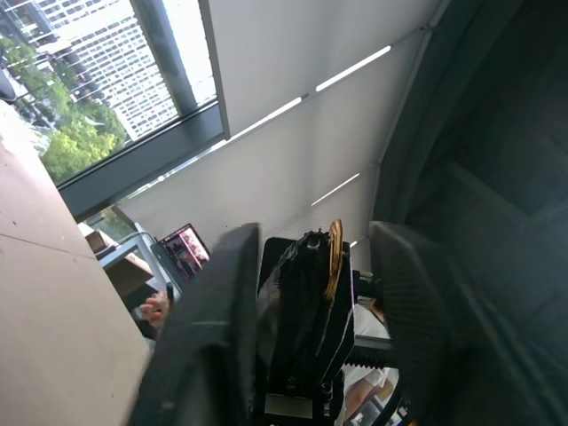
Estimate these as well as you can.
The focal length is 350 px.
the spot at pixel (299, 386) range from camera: 117 mm.
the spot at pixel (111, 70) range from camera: 1638 mm.
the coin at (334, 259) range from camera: 102 mm.
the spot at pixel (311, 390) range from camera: 119 mm.
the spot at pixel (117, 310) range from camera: 624 mm.
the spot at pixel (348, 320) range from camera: 109 mm.
